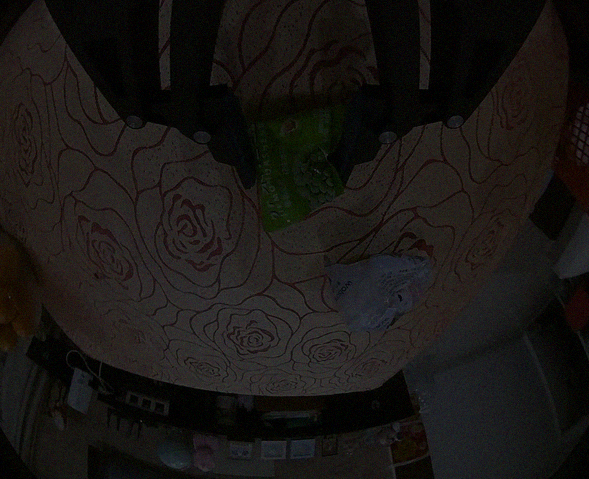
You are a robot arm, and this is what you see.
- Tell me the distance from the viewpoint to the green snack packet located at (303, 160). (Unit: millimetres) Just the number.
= 105
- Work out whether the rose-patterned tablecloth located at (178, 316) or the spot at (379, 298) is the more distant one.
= rose-patterned tablecloth located at (178, 316)
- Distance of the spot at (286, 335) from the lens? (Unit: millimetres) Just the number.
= 231
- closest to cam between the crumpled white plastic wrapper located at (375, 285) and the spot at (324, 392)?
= crumpled white plastic wrapper located at (375, 285)
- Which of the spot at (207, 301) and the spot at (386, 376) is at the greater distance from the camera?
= spot at (386, 376)
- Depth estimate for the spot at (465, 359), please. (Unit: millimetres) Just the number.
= 1662
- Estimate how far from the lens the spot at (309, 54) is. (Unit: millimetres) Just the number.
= 87
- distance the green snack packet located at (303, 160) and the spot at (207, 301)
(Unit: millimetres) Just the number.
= 150
